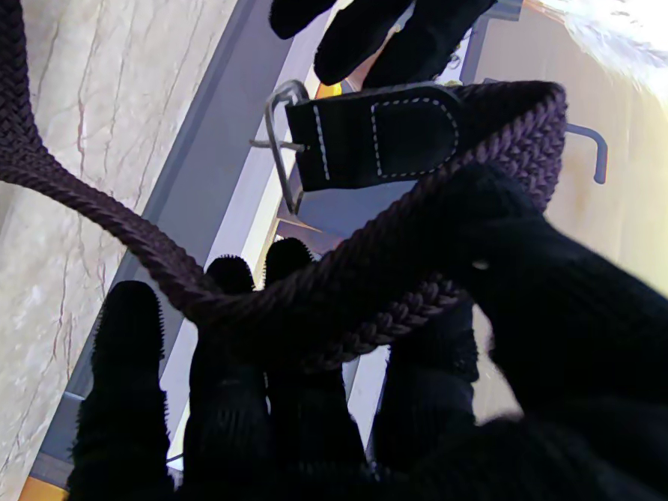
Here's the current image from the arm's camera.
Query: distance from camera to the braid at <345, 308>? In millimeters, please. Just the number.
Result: 93
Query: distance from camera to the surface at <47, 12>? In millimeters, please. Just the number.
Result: 206
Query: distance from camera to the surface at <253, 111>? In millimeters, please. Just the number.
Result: 461
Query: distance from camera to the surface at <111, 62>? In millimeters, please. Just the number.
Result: 280
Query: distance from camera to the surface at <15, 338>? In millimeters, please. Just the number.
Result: 268
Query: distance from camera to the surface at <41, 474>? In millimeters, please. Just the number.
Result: 347
